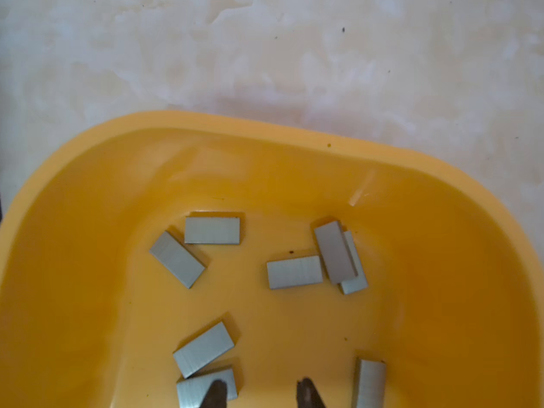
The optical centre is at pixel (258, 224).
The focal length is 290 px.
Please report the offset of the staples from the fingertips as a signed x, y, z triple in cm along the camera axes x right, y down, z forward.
(1.7, -3.1, 4.6)
